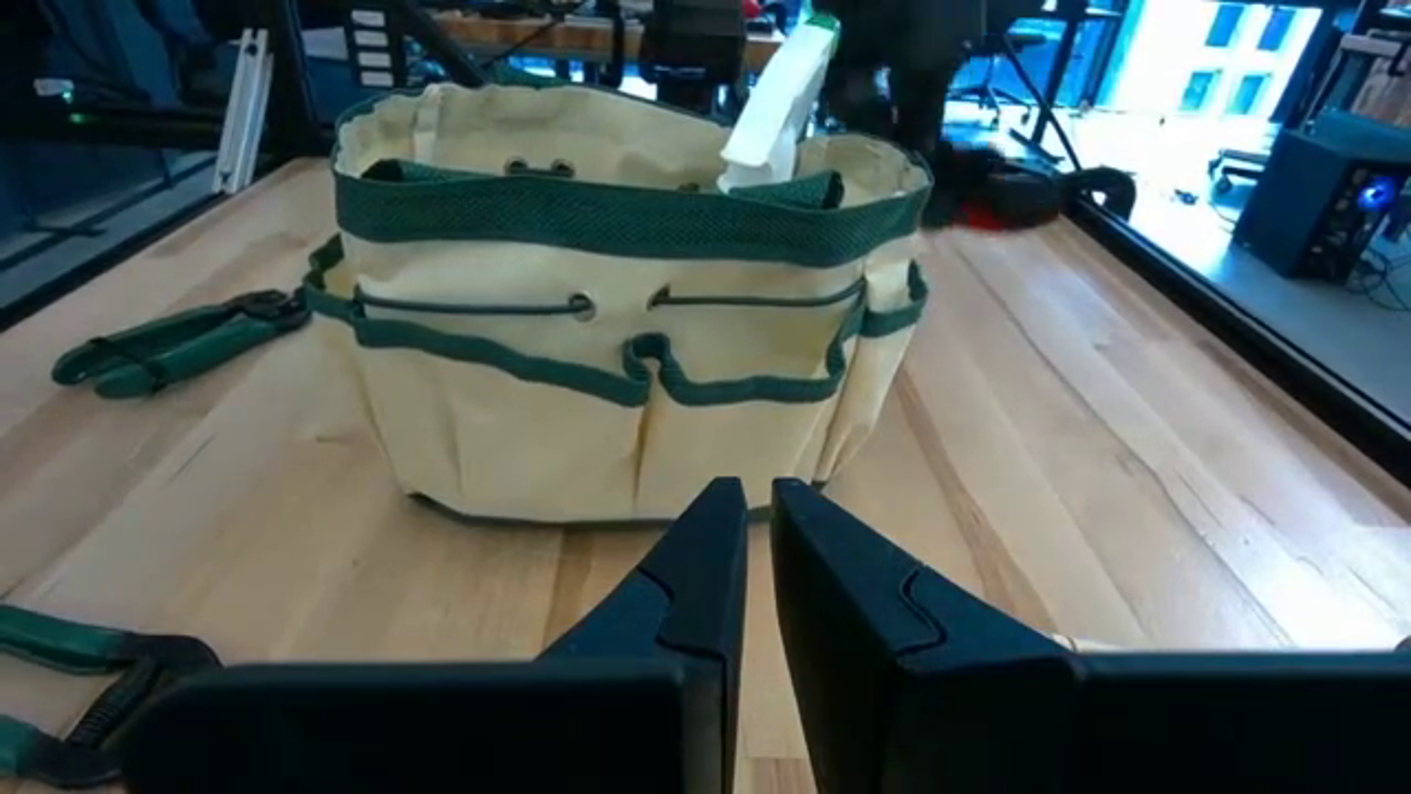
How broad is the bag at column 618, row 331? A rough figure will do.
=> It measures about 20 centimetres.
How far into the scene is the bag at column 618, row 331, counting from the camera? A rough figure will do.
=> The bag at column 618, row 331 sits about 21 centimetres away.
